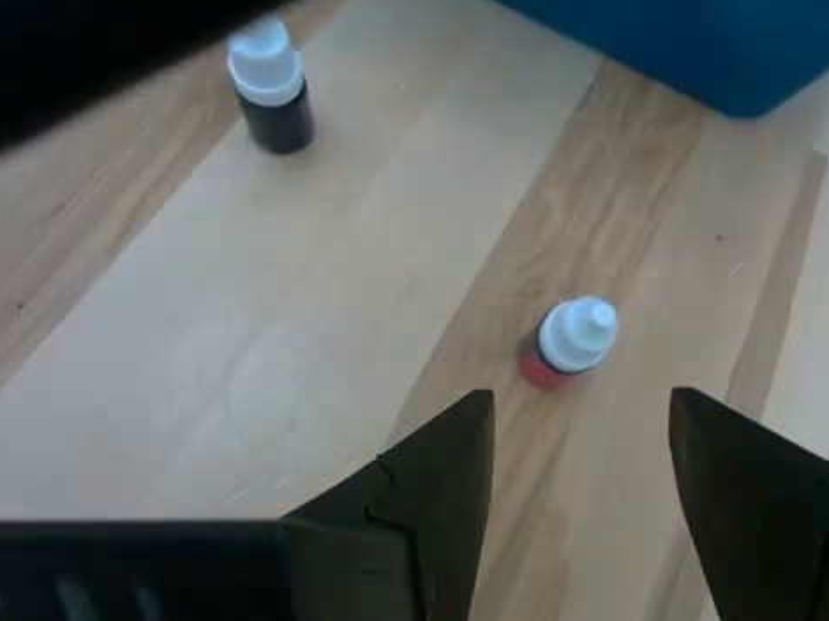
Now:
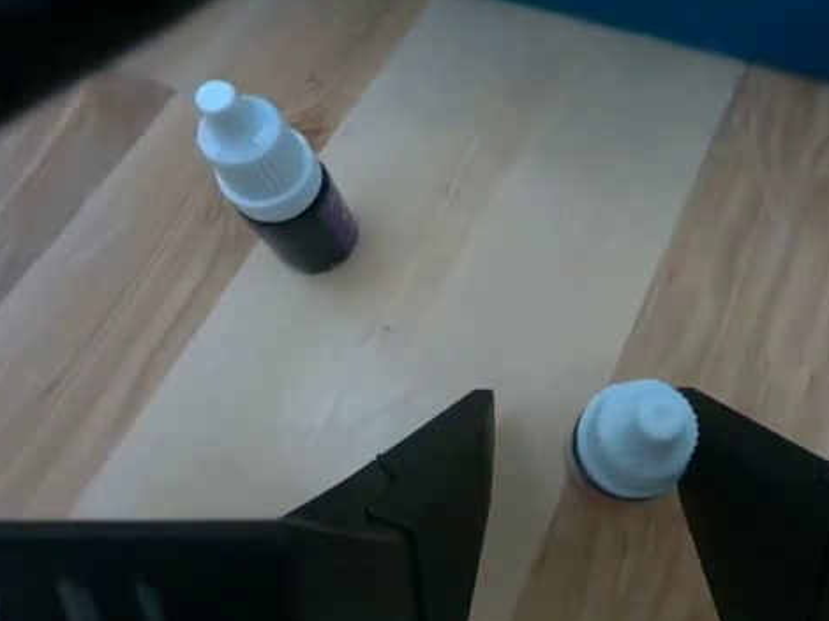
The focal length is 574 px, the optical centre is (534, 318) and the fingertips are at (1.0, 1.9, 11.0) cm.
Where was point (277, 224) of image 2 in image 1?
[264, 108]
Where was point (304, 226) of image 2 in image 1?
[280, 115]
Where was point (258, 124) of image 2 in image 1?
[273, 36]
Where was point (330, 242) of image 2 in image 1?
[298, 130]
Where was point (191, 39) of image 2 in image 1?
out of view
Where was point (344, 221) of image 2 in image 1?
[309, 118]
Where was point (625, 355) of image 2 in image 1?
[499, 243]
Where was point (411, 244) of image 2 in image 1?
[352, 148]
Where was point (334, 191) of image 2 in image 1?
[308, 94]
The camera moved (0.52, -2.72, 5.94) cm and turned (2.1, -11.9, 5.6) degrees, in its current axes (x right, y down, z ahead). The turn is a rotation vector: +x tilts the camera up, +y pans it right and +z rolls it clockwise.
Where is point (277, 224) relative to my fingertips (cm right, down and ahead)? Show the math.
Same point in image 1: (264, 108)
Lens distortion: small
With the camera's turn undone = (264, 108) rotated by (-2.1, 11.9, -5.6) degrees = (384, 165)
Parallax in x = 384 - 277 = 107 px
Pixels from centre = 384 - 534 = -150 px
Depth = (focal length × move right - pixels from centre × move ahead) / parallax = (574 × 0.52 - (-150) × 5.94) / 107 = (298.48 - (-891)) / 107 = 1189.48 / 107 = 11.1 cm
Right of the camera = (x - centre x) × depth / focal length = (277 - 534) × 11.1 / 574 = -5.0 cm
Down from the camera = (y - centre y) × depth / focal length = (224 - 318) × 11.1 / 574 = -1.8 cm
From the fingertips = (right, down, depth) - fingertips = (-5.0, -1.8, 11.1) - (1.0, 1.9, 11.0) = (-6.0, -3.7, 0.1) cm
Between the fingers? no
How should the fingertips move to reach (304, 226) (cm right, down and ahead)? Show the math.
Same point in image 1: (280, 115)
Lens distortion: small
With the camera's turn undone = (280, 115) rotated by (-2.1, 11.9, -5.6) degrees = (398, 169)
Parallax in x = 398 - 304 = 94 px
Pixels from centre = 398 - 534 = -136 px
Depth = (focal length × move right - pixels from centre × move ahead) / parallax = (574 × 0.52 - (-136) × 5.94) / 94 = (298.48 - (-807.84)) / 94 = 1106.32 / 94 = 11.8 cm
Right of the camera = (x - centre x) × depth / focal length = (304 - 534) × 11.8 / 574 = -4.7 cm
Down from the camera = (y - centre y) × depth / focal length = (226 - 318) × 11.8 / 574 = -1.9 cm
From the fingertips = (right, down, depth) - fingertips = (-4.7, -1.9, 11.8) - (1.0, 1.9, 11.0) = (-5.7, -3.8, 0.8) cm
Between the fingers? no
